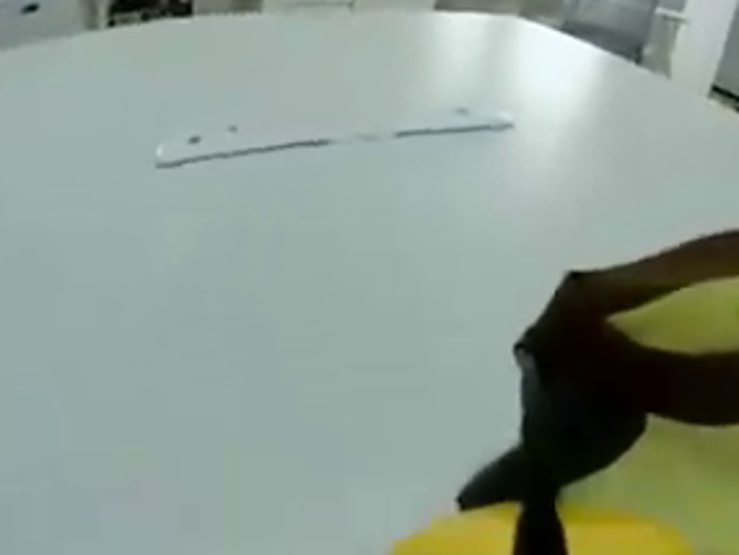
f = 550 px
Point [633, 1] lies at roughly 2.362 m from the camera.
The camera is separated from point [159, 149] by 0.377 m.
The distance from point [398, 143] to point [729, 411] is 0.322 m.
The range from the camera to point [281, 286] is 0.254 m.
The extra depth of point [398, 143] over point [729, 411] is 0.284 m.
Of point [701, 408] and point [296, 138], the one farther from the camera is point [296, 138].
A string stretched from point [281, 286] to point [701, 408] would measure 0.187 m.
